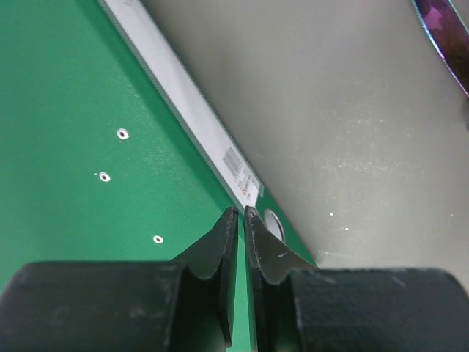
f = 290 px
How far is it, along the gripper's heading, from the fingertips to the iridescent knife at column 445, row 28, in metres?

0.113

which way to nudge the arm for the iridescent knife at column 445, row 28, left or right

right

